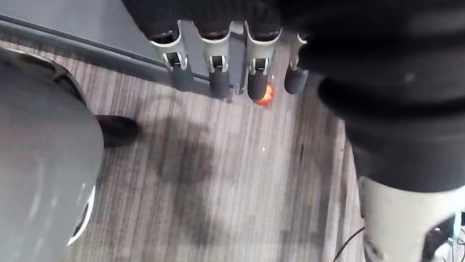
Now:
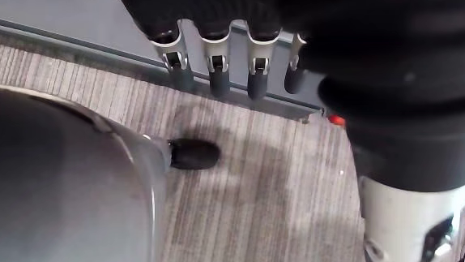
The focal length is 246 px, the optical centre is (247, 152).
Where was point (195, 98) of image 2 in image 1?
[110, 73]
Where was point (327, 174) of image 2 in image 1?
[250, 151]
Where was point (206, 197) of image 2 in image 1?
[125, 175]
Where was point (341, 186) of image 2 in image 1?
[263, 162]
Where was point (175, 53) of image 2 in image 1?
on the gripper
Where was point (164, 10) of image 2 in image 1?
on the gripper
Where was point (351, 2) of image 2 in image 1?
on the gripper
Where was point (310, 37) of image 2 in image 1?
on the gripper
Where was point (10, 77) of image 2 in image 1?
out of view
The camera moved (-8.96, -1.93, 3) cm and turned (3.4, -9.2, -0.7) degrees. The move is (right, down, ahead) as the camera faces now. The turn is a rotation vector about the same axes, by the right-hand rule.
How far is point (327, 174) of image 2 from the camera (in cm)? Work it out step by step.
In image 1: (250, 151)
Lens distortion: small
With the camera's turn undone = (250, 151) rotated by (-3.4, 9.2, 0.7) degrees = (290, 166)
Shift in x = 290 - 327 = -37 px
Pixels from centre = 290 - 247 = 43 px
Depth = (focal length × move right - pixels from centre × move ahead) / shift = (246 × (-8.96) - 43 × 3) / (-37) = (-2204.16 - 129) / (-37) = -2333.16 / (-37) = 63.1 cm
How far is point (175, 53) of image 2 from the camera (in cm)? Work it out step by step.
In image 1: it moves with the camera, so can't triangulate
Depth ≈ 12.8 cm
